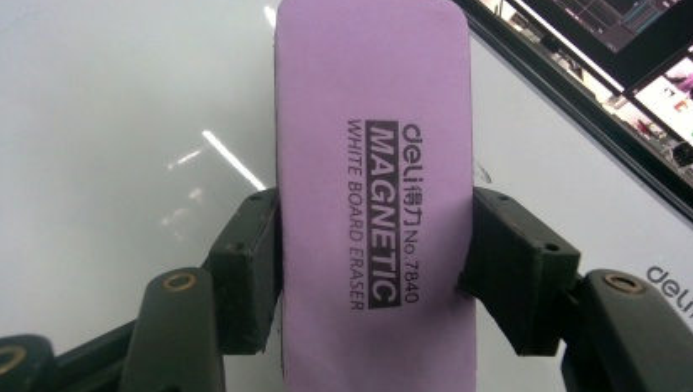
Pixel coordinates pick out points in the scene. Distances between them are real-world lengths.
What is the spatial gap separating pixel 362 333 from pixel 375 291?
0.036 ft

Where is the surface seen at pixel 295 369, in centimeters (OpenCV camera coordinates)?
(-1.2, 4.2, 8.7)

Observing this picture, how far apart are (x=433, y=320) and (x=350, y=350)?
0.071ft

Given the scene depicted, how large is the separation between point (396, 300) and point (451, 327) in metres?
0.017

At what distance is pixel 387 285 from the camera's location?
88mm

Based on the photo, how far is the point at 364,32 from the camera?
0.080m

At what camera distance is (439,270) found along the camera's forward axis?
9.0 centimetres

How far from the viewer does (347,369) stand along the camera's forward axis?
8.9 cm

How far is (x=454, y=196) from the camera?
89mm

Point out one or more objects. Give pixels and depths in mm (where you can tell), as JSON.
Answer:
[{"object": "purple eraser", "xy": [374, 187], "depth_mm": 85}, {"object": "whiteboard", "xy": [113, 120]}]

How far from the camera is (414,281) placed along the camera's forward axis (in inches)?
3.49

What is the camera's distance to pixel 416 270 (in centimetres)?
8.8

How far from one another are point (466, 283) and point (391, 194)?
30 millimetres

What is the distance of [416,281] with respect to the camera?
0.291ft

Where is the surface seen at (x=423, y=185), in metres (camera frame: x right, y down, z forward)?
(0.018, -0.002, 0.087)
